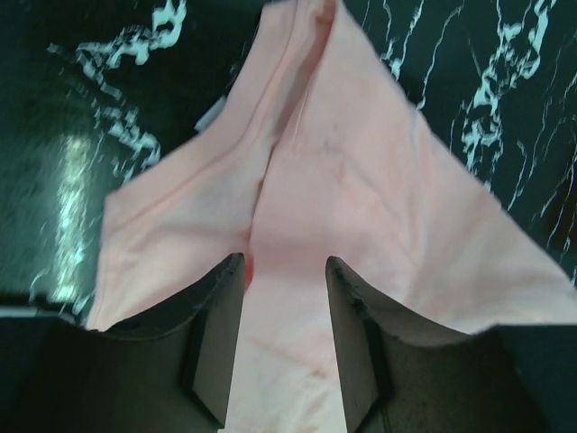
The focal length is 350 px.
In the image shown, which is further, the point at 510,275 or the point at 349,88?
the point at 510,275

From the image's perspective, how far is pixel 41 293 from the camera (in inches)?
8.42

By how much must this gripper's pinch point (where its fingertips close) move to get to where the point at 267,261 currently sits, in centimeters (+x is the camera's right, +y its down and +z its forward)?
(-1.5, 1.1, 10.9)

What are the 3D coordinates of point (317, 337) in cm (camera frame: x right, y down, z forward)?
(2.4, 10.0, 29.7)

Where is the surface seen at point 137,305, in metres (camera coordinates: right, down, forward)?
(-0.101, 0.056, 0.231)

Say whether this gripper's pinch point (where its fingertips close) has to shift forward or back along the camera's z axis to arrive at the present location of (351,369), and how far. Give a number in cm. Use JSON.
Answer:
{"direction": "back", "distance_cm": 5.0}

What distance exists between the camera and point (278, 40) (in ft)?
0.703

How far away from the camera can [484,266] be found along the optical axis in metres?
0.344

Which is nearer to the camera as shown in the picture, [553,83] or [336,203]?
[336,203]

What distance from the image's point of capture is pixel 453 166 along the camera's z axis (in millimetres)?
293

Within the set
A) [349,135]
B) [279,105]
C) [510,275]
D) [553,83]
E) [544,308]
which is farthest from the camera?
[544,308]

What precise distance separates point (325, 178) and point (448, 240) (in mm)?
142

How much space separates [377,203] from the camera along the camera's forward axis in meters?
0.274

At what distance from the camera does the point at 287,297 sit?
0.898 feet

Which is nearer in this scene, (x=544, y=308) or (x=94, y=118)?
(x=94, y=118)

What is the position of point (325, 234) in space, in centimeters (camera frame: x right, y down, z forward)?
(2.7, 1.1, 26.7)

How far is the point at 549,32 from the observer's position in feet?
0.946

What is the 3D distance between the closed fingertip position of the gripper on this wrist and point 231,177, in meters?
0.103

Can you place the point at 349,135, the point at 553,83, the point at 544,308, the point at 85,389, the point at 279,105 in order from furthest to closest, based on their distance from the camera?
the point at 544,308, the point at 553,83, the point at 349,135, the point at 279,105, the point at 85,389

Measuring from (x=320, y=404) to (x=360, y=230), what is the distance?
170mm

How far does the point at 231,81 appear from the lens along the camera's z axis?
8.47 inches

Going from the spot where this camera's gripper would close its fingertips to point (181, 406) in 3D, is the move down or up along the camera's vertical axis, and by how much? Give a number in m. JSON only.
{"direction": "down", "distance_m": 0.018}

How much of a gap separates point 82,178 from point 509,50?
328 mm

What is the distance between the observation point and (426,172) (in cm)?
28.3

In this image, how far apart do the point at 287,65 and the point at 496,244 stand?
265 millimetres

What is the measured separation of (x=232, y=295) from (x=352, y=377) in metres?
0.049

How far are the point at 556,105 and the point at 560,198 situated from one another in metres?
0.097
